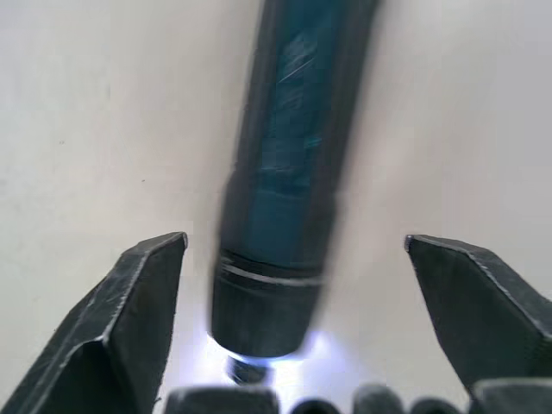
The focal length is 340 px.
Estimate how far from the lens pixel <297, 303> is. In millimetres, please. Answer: 97 mm.
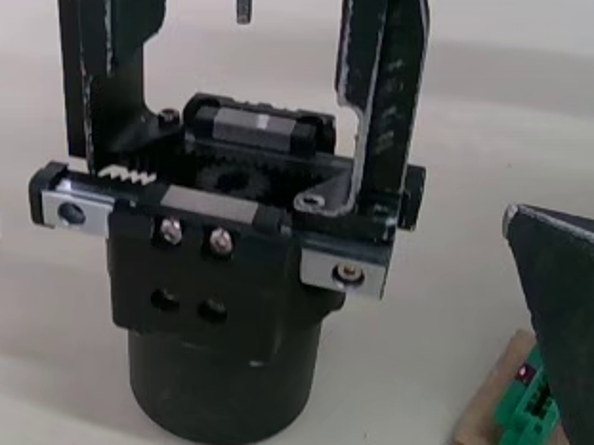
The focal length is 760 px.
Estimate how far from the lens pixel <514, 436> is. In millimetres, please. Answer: 183 mm.
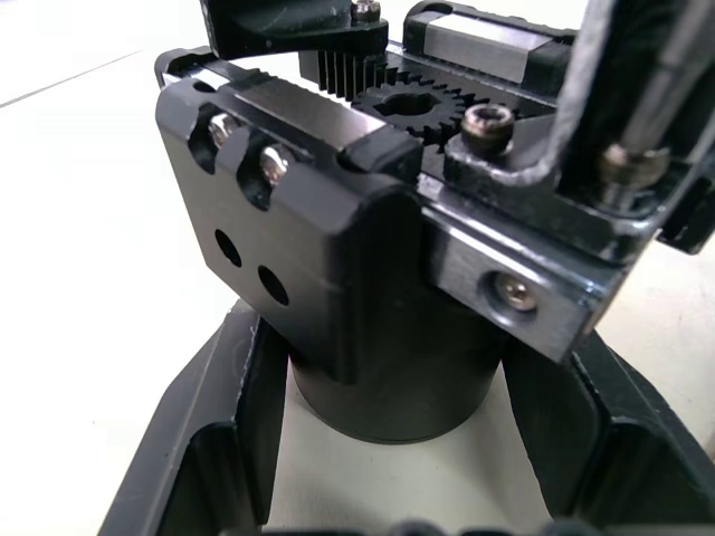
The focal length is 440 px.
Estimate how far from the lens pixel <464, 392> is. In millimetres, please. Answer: 76 mm.
